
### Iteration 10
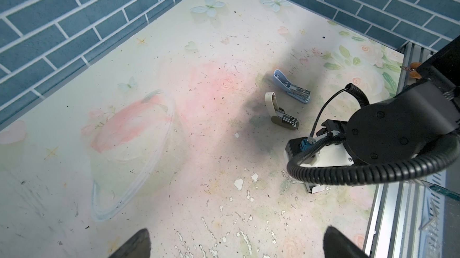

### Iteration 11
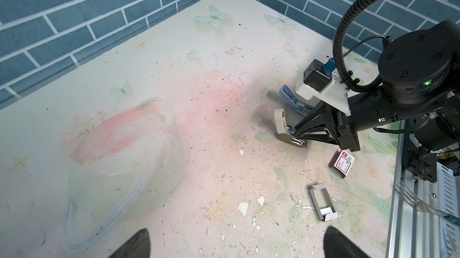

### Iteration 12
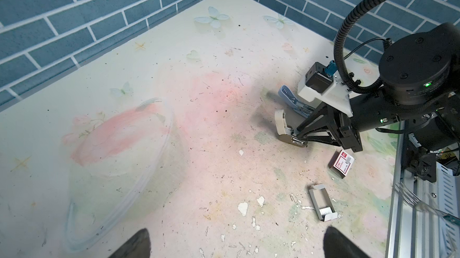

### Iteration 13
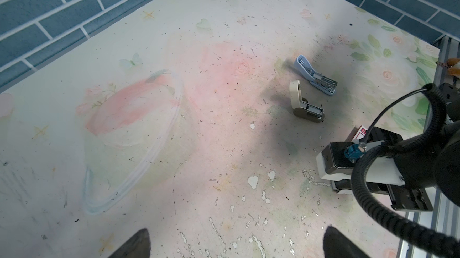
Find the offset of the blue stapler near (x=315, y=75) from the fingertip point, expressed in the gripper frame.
Shift 18.2 cm right, 2.0 cm up and 34.1 cm forward.
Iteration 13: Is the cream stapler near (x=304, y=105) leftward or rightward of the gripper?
I'm going with right.
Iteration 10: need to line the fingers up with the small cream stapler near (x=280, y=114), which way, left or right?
Should be right.
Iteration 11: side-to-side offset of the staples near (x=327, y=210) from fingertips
Just about 17.0 cm right.
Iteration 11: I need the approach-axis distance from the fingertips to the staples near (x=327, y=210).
That'd be 16.6 cm.
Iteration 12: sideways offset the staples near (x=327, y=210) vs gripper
16.9 cm right.
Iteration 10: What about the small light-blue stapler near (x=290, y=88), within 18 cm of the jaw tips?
no
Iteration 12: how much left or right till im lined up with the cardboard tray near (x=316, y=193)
Estimate: 15.9 cm right.
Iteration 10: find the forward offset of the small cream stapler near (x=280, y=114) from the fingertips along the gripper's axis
Looks like 31.4 cm.
